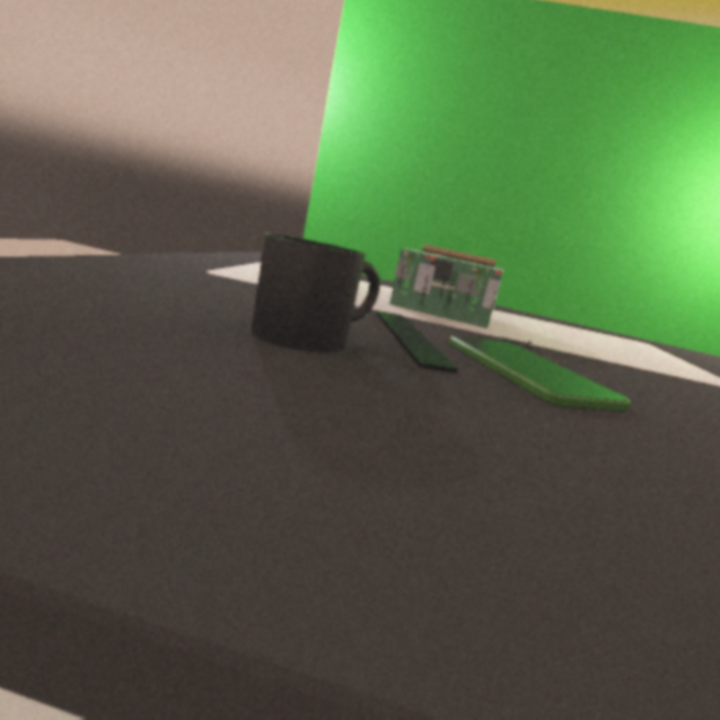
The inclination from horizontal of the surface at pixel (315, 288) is 89°.
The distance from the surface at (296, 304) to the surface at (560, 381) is 20 cm.
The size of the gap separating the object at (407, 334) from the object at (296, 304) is 3 cm.
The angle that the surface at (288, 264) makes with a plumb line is 1°.
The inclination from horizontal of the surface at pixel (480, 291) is 90°.
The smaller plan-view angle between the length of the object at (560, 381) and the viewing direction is 21°.
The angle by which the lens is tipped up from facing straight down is 75°.
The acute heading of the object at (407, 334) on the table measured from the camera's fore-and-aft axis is 11°.
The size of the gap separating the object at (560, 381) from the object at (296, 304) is 8 cm.
